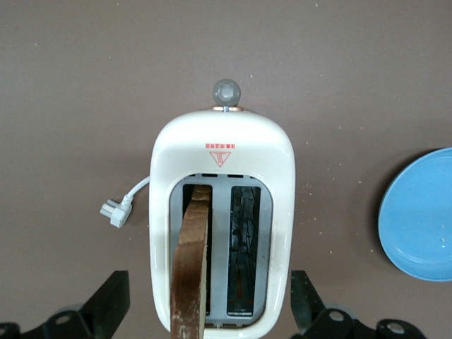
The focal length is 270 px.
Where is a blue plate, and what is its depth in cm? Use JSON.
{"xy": [414, 218], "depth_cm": 39.9}
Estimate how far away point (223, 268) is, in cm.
25.1
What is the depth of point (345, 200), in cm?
40.0
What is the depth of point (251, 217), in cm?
26.4
